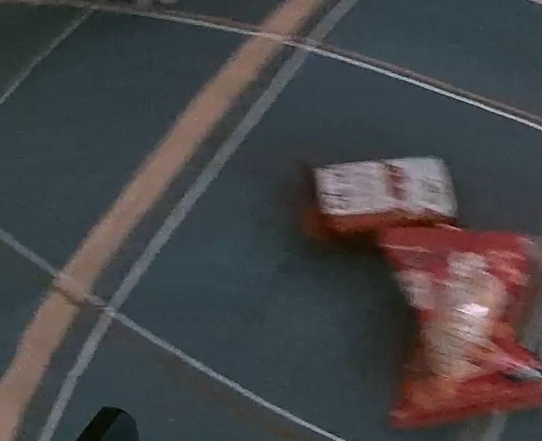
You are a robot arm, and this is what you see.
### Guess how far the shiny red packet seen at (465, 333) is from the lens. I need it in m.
0.180 metres

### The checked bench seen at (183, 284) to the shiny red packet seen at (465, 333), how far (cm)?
14.5 centimetres

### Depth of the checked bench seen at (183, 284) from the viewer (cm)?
25.1 centimetres

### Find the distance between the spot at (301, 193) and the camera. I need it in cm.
27.0 centimetres

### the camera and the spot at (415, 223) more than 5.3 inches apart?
Yes

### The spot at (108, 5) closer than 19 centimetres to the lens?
No

